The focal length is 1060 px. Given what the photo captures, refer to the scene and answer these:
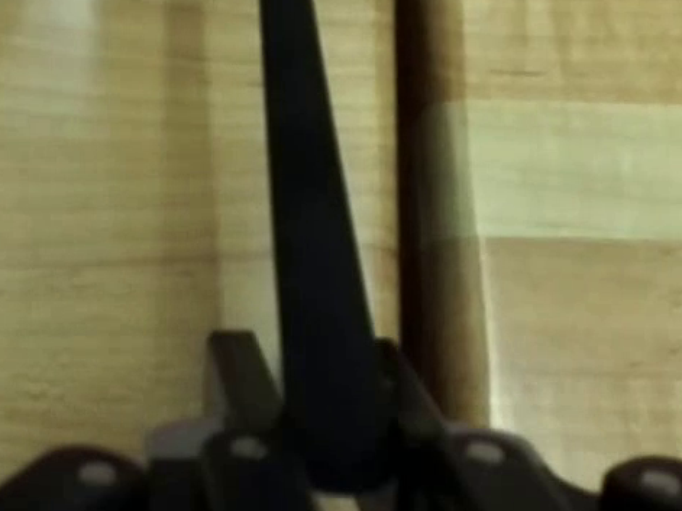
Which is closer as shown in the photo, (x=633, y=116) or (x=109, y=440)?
(x=109, y=440)

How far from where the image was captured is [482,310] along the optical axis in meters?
0.204

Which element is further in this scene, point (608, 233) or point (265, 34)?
point (608, 233)

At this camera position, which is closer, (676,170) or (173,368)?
(173,368)

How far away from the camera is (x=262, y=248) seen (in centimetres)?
19.6

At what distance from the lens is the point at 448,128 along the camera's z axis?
0.692 feet

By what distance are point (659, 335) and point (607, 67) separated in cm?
5.2

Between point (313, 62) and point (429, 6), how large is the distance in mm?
49

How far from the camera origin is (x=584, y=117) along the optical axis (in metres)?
0.216

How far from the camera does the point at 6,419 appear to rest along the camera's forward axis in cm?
17.8

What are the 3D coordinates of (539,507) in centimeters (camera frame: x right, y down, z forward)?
(2.1, 2.8, 12.2)

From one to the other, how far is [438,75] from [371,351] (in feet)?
0.260

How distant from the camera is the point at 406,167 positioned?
0.215 meters

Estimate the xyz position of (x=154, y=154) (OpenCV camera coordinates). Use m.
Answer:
(-0.034, -0.019, 0.194)

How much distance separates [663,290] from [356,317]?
0.081m

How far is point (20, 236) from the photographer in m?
0.185

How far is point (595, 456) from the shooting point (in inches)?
7.95

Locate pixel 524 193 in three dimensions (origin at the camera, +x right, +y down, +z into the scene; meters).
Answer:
(0.033, -0.011, 0.210)

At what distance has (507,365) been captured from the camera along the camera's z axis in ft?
0.663

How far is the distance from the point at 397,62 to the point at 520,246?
0.149ft
